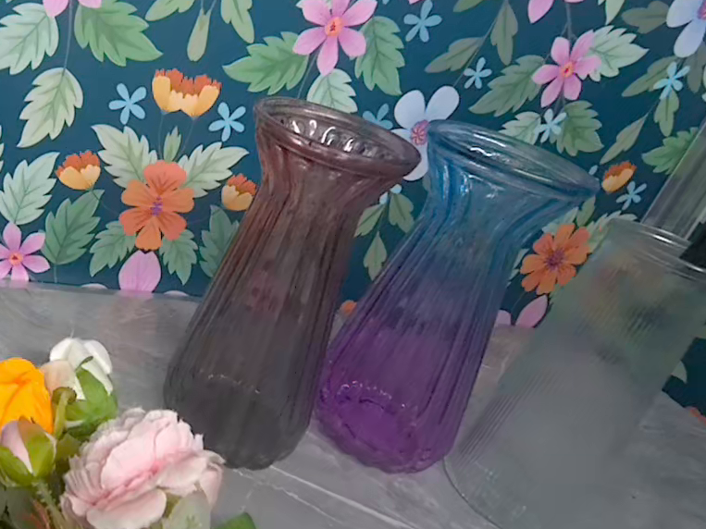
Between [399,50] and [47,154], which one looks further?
[399,50]

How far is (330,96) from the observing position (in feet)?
1.968

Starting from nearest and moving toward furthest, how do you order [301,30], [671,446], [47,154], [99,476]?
[99,476] → [47,154] → [301,30] → [671,446]

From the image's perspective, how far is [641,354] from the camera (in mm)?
469

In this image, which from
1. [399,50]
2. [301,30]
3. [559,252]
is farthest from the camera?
[559,252]

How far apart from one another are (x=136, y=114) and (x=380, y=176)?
0.256 metres

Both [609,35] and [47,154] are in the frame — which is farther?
[609,35]

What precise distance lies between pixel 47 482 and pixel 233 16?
1.270ft

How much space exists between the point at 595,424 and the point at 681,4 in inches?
17.79

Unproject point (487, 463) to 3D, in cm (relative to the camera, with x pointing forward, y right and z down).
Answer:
(50.4, 8.3, 13.1)

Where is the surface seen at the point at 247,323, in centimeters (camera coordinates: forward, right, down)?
(38.8, -6.6, 3.4)

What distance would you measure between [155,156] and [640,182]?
0.570m

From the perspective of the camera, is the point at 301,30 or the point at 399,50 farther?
the point at 399,50

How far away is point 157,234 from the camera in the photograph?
0.567 metres

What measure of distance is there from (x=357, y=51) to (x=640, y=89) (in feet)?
1.089

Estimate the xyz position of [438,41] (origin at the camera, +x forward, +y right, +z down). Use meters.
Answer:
(0.630, 0.067, -0.193)

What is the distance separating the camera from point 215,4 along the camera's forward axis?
0.500 metres

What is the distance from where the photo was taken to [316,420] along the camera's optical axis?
1.665 ft

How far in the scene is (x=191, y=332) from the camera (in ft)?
1.365

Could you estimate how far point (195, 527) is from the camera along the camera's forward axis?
25.8 centimetres

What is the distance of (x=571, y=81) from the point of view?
73.4 centimetres

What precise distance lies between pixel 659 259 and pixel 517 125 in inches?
12.08

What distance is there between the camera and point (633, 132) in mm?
812
